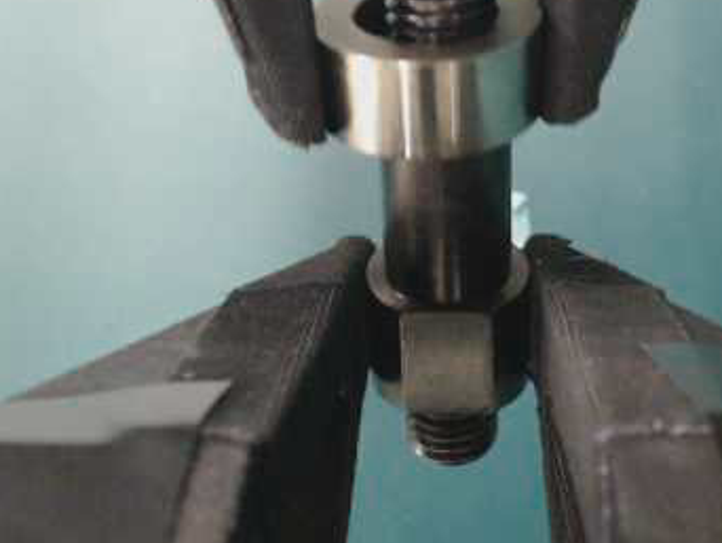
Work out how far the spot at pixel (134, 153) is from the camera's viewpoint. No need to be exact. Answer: 24 cm
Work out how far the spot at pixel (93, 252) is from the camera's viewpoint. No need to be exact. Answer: 23 cm
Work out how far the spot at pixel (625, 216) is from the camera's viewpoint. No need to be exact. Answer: 22 cm
